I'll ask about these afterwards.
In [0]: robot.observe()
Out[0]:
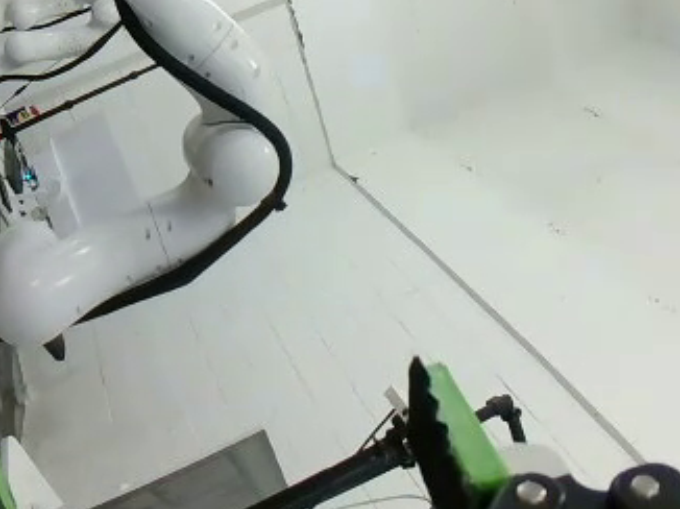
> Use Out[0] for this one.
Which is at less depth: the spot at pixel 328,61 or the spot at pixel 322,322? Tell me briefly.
Should be the spot at pixel 322,322.
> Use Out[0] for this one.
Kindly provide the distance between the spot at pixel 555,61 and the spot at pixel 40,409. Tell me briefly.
Straight line: 3.63 meters.
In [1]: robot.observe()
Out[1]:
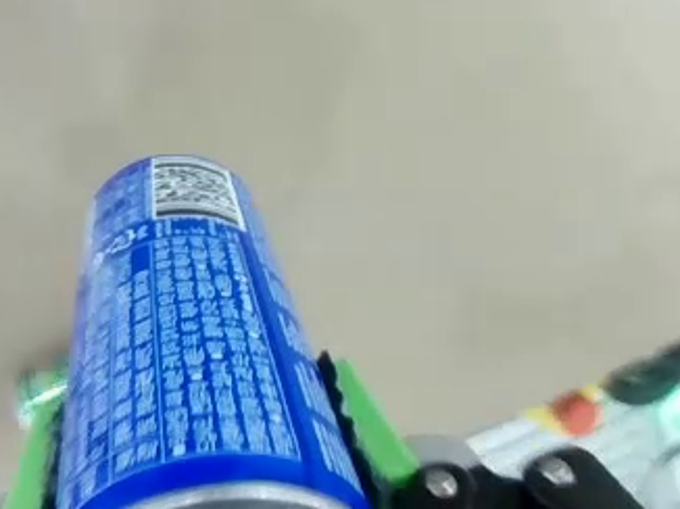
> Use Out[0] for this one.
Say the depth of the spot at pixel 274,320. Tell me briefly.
3.55 meters or so.
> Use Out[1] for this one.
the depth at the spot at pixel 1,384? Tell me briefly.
Approximately 0.47 meters.
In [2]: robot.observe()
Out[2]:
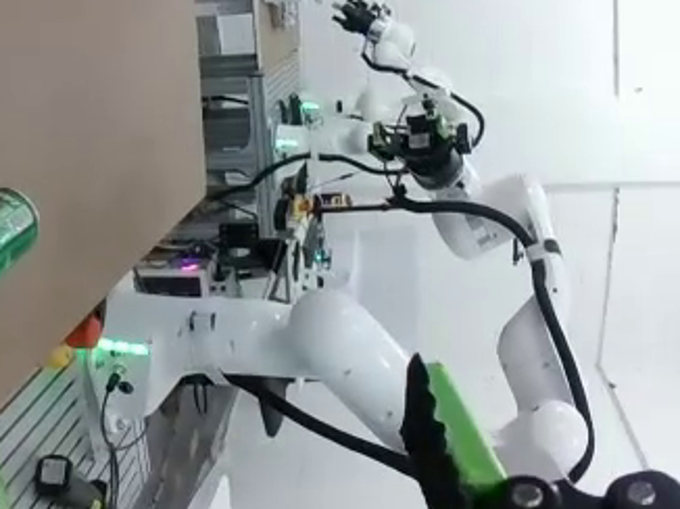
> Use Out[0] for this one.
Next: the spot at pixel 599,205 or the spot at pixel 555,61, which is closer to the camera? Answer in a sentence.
The nearer one is the spot at pixel 599,205.
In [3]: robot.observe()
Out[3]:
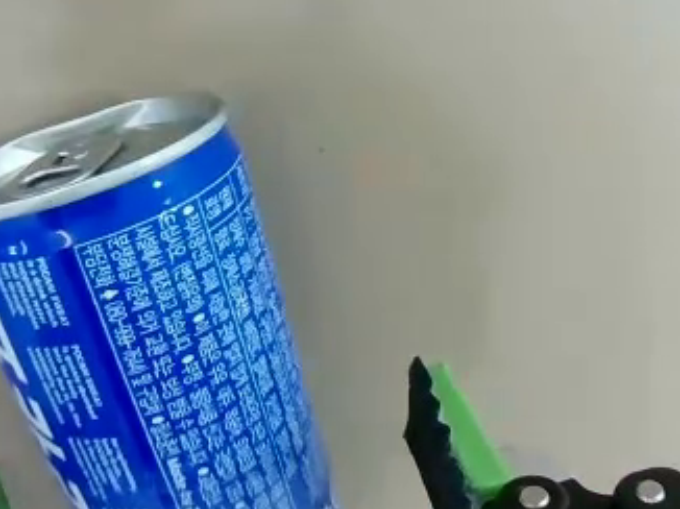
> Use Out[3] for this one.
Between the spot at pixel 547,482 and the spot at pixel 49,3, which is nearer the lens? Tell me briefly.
The spot at pixel 547,482, it seems.
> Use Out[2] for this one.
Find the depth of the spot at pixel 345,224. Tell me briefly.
Estimated at 3.22 meters.
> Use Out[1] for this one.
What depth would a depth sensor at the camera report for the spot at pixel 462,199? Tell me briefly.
Maybe 0.50 meters.
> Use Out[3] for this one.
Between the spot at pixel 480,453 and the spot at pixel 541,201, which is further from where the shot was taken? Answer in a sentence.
The spot at pixel 541,201 is the more distant one.
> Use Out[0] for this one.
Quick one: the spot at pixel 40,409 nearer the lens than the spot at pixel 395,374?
no
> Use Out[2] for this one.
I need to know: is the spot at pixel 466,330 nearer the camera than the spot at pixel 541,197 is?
no
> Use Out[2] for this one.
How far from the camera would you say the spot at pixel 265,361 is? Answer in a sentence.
The camera is 1.04 meters from the spot at pixel 265,361.
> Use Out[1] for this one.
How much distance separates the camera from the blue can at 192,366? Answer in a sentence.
I'd estimate 0.11 meters.
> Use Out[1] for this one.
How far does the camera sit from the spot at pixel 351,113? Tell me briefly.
Roughly 0.47 meters.
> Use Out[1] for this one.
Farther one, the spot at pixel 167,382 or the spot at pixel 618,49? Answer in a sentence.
The spot at pixel 618,49, it's more distant.
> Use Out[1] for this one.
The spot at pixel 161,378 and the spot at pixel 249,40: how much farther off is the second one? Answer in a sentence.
That's about 0.33 meters.
